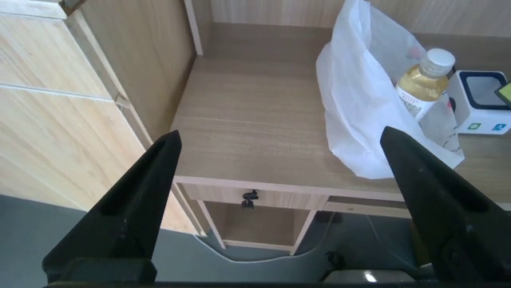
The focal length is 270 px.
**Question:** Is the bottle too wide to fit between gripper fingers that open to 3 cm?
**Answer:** Yes.

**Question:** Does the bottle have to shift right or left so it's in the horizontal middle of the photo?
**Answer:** Left.

